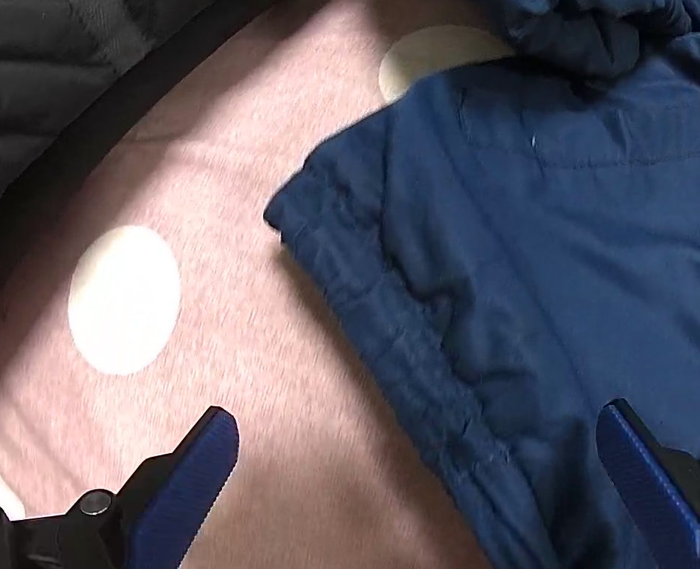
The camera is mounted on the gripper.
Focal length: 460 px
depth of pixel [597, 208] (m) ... 0.174
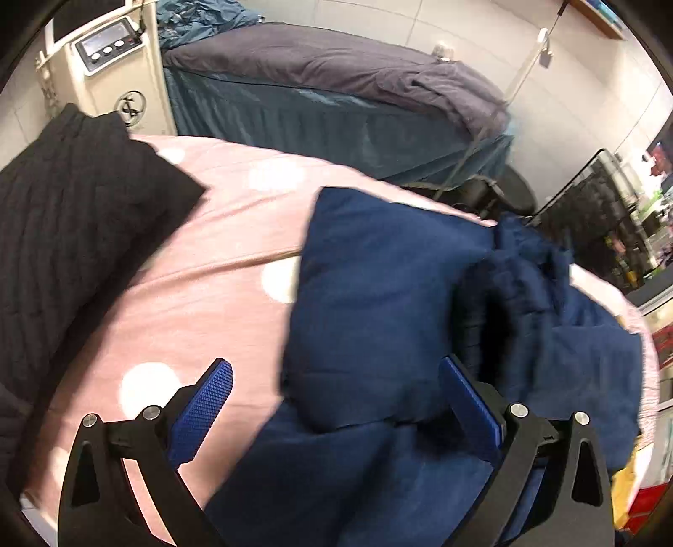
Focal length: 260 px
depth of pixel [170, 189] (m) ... 0.231
